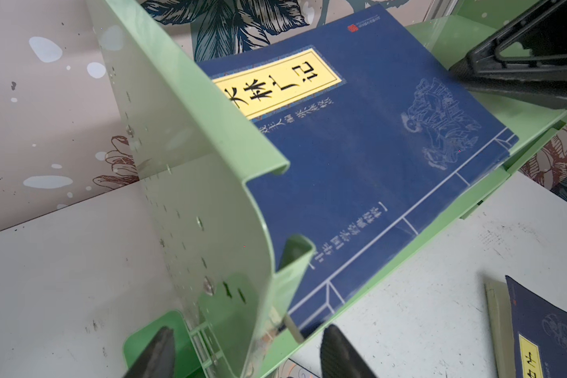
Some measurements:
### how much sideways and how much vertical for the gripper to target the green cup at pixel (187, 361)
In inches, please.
2.7 in left / 9.2 in down

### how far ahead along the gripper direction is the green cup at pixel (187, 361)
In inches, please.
Roughly 5.4 in

